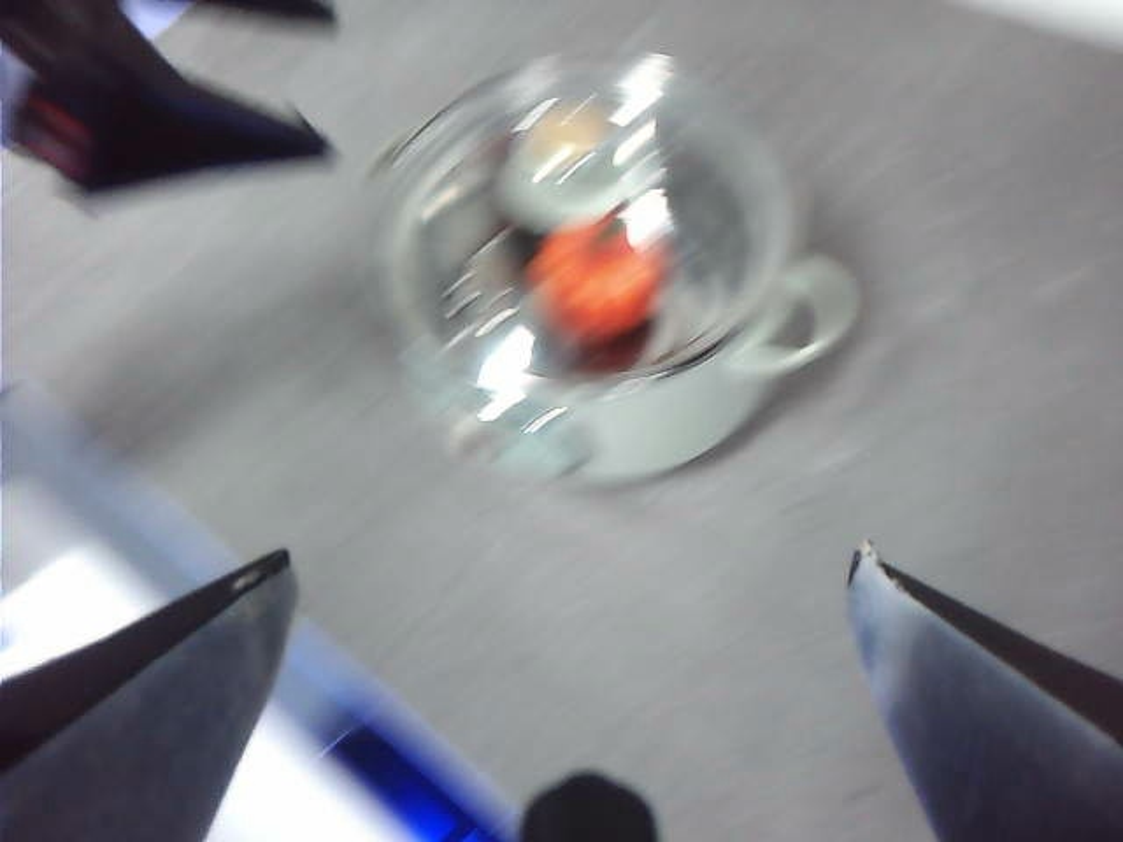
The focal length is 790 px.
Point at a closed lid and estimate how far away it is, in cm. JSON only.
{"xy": [458, 230], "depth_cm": 53.6}
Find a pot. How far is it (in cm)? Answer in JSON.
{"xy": [676, 430], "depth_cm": 45.0}
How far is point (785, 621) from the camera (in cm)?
46.8
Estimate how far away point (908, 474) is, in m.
0.502
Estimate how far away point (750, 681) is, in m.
0.454
